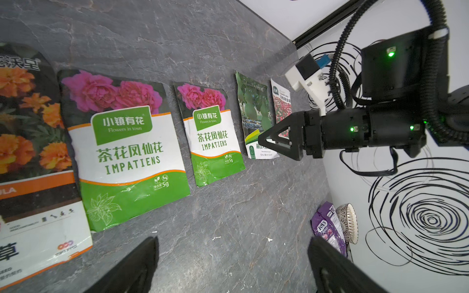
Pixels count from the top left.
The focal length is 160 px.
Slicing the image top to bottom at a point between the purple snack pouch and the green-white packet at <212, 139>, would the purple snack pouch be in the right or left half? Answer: right
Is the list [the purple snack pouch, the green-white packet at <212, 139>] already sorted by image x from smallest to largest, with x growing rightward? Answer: no
